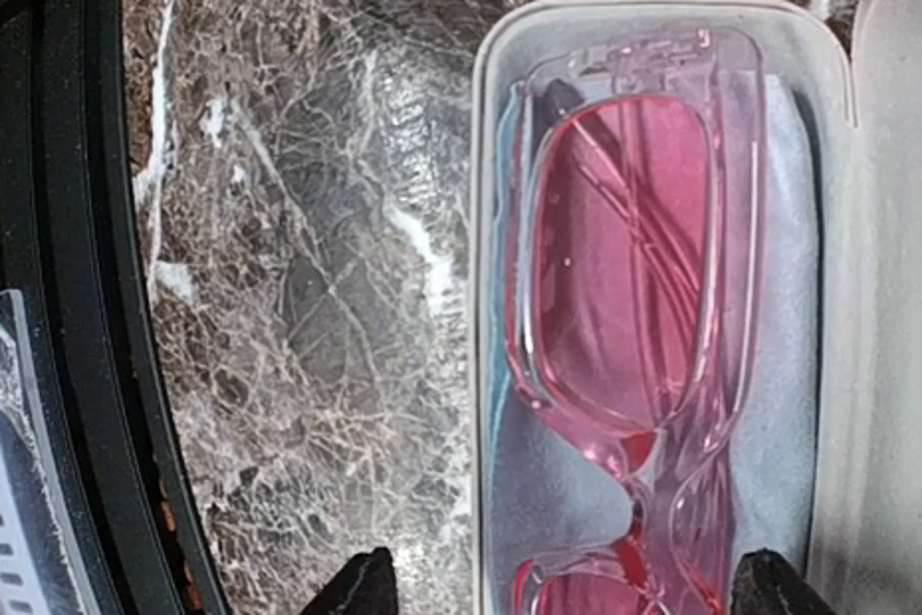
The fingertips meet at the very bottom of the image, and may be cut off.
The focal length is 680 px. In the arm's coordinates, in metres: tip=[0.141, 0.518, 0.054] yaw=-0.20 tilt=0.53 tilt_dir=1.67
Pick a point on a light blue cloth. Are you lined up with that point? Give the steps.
Light blue cloth: at (552, 500)
Spot straight below the gripper: (583, 545)
Error right in the picture ≈ -0.006 m
Error up in the picture ≈ 0.008 m
Picture right, in the arm's axes = (cos(yaw), sin(yaw)) = (cos(-0.20), sin(-0.20)) = (0.980, -0.199)
Picture up, in the arm's axes = (-sin(yaw), cos(yaw)) = (0.199, 0.980)
Move = error right * picture right + error up * picture up = -0.006 * (0.980, -0.199) + 0.008 * (0.199, 0.980) = (-0.004, 0.009) m
Target = tip + move = (0.141, 0.518) + (-0.004, 0.009) = (0.137, 0.527) m
Distance to move = sqrt((-0.004)^2 + 0.009^2) = 0.010 m
Lined up (within 0.02 m)? 0.010 < 0.02, so yes
